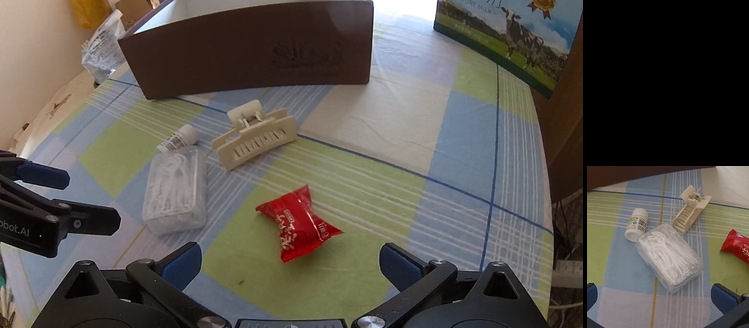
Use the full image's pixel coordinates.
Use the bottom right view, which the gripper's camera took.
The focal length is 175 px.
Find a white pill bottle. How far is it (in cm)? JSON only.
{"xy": [637, 224], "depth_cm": 24.7}
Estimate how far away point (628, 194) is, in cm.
31.0
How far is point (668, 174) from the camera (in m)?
0.343
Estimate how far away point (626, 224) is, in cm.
27.9
